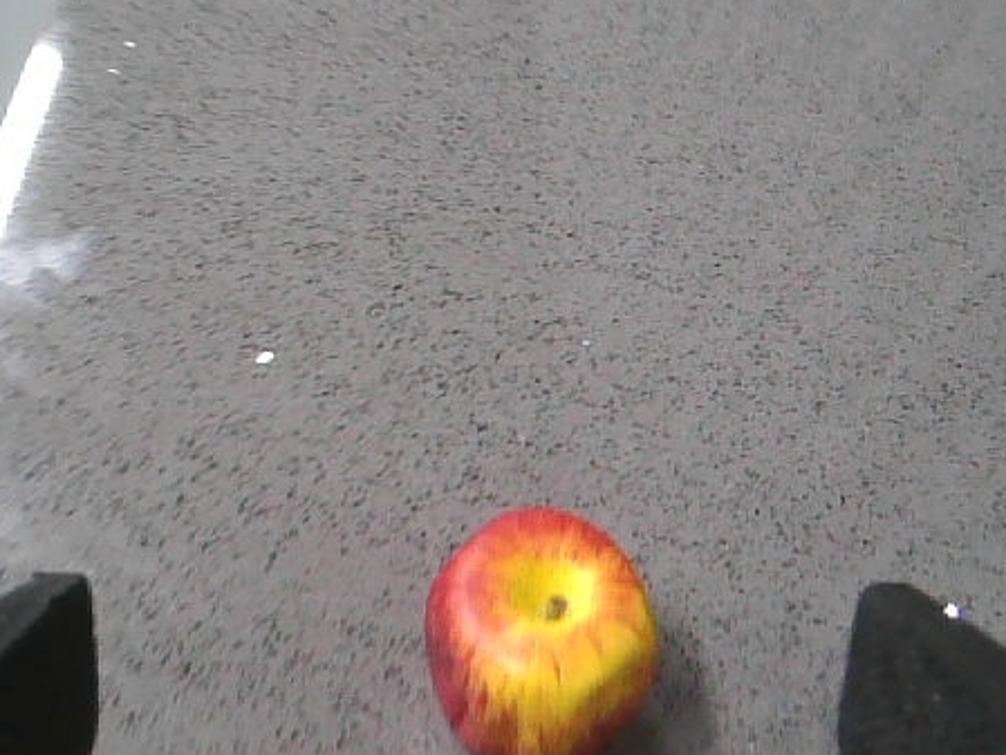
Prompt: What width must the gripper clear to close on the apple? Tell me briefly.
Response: From the image, the width of the apple is estimated at 7 cm.

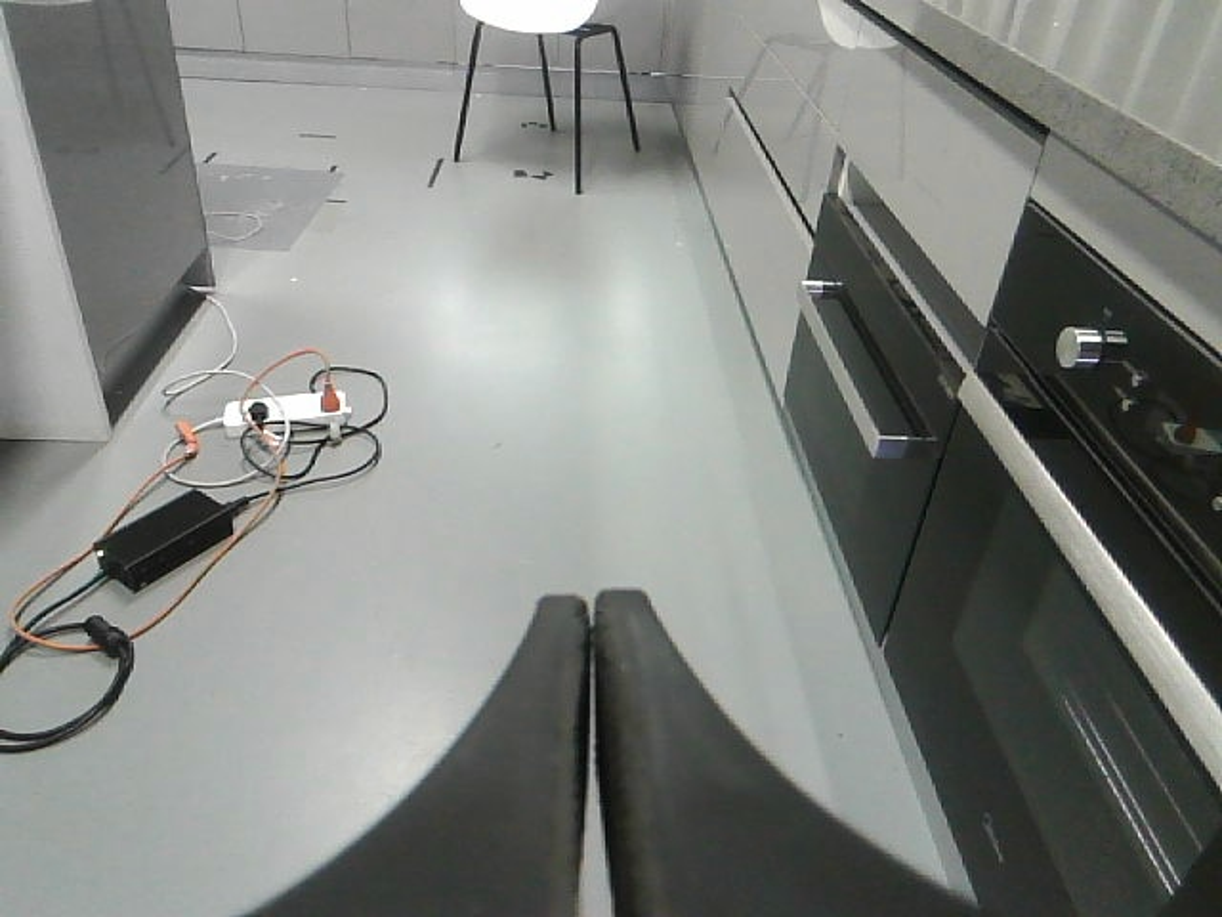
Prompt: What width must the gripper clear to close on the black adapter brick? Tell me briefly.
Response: From the image, the width of the black adapter brick is estimated at 9 cm.

